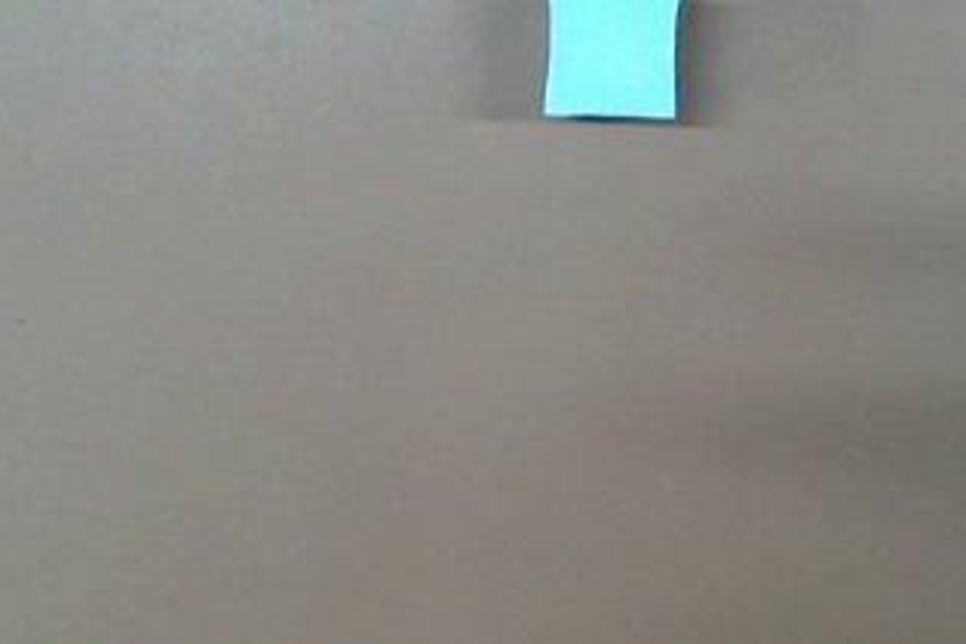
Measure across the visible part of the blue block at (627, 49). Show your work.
True size ≈ 5.5 cm
Endpoints: (551, 47), (674, 51)
Apparent size = √((674 - 551)² + (51 - 47)²) = 123 px
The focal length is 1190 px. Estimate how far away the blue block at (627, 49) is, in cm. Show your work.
Depth = focal length × true size / apparent size = 1190 × 5.5 / 123 = 53.2 cm
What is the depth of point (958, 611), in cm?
63.6
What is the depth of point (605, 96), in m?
0.54
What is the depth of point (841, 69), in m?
0.59
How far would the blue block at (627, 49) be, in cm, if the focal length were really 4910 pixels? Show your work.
Depth = focal length × true size / apparent size = 4910 × 5.5 / 123 = 219.6 cm
